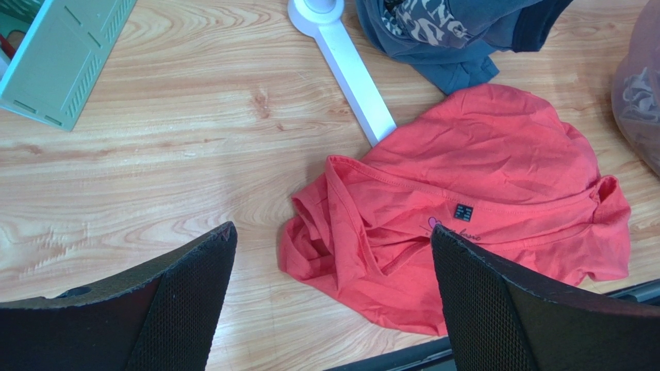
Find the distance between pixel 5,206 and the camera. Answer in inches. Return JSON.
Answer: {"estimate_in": 11.5}
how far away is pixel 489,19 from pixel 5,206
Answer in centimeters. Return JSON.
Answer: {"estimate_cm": 41.2}
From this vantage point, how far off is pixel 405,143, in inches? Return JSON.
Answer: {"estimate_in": 13.9}
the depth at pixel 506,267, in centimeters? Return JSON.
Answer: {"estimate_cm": 9.5}
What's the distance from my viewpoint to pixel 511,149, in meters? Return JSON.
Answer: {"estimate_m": 0.359}
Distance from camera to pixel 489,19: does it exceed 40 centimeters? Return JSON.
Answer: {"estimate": false}
